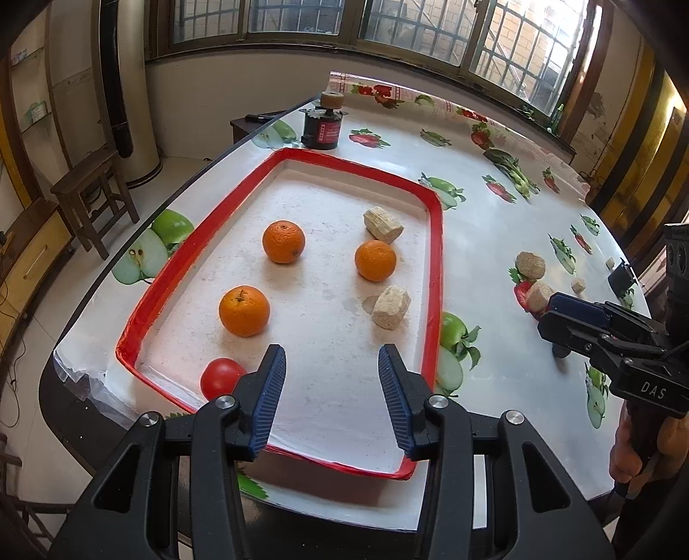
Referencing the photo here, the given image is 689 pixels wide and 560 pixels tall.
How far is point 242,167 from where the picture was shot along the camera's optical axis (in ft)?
0.976

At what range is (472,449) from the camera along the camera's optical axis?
5.3 centimetres

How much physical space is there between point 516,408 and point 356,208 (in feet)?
0.877

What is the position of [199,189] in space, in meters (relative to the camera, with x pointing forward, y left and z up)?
(0.251, 0.143, 0.101)

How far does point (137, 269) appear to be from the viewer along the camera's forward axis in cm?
18.7

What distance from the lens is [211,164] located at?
29.6cm

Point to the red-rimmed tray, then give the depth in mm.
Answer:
(435,258), 238 mm

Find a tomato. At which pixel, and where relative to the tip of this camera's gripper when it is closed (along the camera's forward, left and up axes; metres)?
(221, 377), offset (0.009, 0.064, -0.021)

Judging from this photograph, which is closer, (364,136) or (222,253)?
(222,253)

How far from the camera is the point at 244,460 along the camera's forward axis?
62 millimetres

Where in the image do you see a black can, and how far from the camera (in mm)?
(322, 129), 350 mm

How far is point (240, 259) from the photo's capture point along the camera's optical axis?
0.226 metres

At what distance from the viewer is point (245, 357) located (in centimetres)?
17.5

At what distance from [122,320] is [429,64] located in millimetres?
1581

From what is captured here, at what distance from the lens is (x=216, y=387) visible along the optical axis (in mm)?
135

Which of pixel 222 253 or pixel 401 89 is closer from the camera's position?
pixel 222 253

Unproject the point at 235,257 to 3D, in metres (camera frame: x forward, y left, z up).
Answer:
(0.226, 0.085, 0.022)

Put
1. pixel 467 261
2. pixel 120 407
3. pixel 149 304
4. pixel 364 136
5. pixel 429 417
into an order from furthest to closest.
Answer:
1. pixel 364 136
2. pixel 467 261
3. pixel 149 304
4. pixel 120 407
5. pixel 429 417

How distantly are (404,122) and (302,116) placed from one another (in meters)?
0.274

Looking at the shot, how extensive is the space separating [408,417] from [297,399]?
11.0cm
